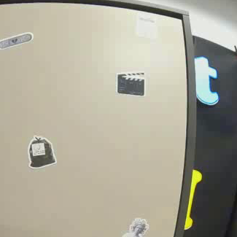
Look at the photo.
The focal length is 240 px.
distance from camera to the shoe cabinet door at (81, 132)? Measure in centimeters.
34.4 cm

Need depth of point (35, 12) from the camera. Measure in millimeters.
375 mm

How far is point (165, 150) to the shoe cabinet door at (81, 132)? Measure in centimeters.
13.4 cm

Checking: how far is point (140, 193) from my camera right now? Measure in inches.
13.6 in

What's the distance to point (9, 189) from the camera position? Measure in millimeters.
307 mm

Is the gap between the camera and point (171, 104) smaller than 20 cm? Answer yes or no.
No

